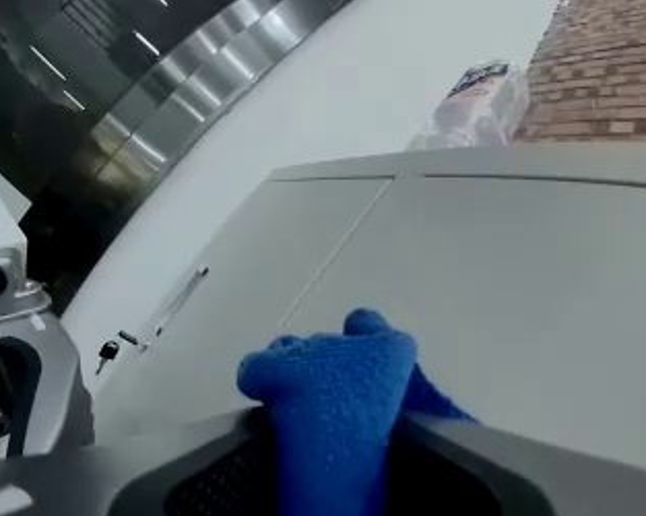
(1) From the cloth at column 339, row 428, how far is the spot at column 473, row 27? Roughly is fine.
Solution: approx 109 cm
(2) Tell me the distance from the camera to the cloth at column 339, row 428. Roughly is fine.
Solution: 8 cm from the camera.
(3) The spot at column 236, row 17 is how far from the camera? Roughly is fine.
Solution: Estimated at 61 cm.
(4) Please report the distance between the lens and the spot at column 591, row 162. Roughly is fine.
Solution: Approximately 12 cm.
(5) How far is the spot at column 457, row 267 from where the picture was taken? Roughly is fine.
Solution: About 14 cm from the camera.
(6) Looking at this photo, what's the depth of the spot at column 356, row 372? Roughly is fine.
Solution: 9 cm from the camera.
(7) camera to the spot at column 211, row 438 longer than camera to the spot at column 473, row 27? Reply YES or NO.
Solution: NO
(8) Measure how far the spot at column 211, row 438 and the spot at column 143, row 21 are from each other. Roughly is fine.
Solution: Roughly 80 cm.
